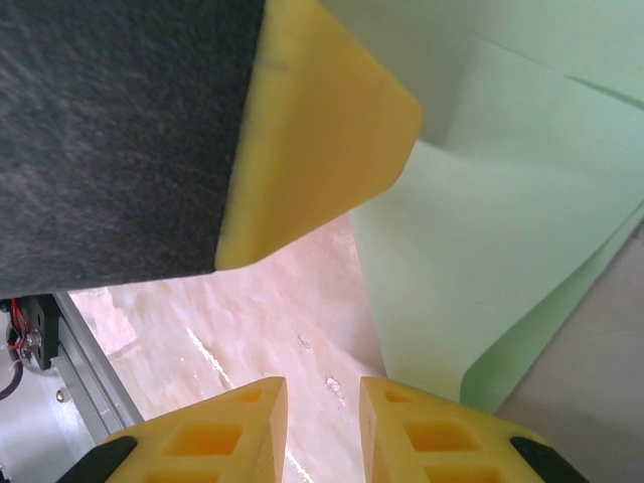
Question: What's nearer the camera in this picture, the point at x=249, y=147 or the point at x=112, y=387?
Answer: the point at x=249, y=147

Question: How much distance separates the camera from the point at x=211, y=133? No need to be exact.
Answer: 4 cm

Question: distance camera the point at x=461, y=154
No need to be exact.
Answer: 8 cm

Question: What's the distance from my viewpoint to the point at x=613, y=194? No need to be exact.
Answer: 7 cm

